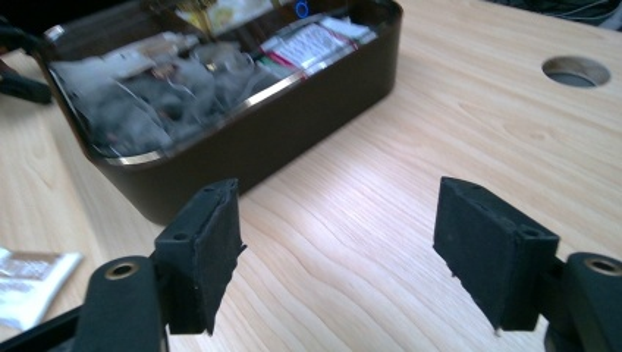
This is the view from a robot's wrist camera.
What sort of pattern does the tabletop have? It has a pale wood-grain pattern with fine streaks.
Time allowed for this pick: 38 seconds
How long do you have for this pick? 38 seconds
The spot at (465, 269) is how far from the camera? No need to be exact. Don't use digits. Nine centimetres.
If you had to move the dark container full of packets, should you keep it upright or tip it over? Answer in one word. Upright
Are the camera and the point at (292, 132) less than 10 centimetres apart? No.
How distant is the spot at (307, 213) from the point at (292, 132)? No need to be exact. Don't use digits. Six centimetres.
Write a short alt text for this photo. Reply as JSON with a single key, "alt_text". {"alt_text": "Black gripper fingers above a table, with a dark open container of packets behind them"}
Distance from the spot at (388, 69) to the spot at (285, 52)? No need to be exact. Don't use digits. Eight centimetres.
